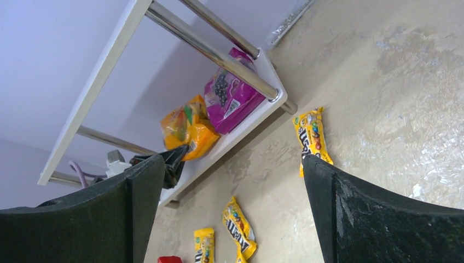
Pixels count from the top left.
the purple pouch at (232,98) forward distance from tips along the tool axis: 0.285 meters
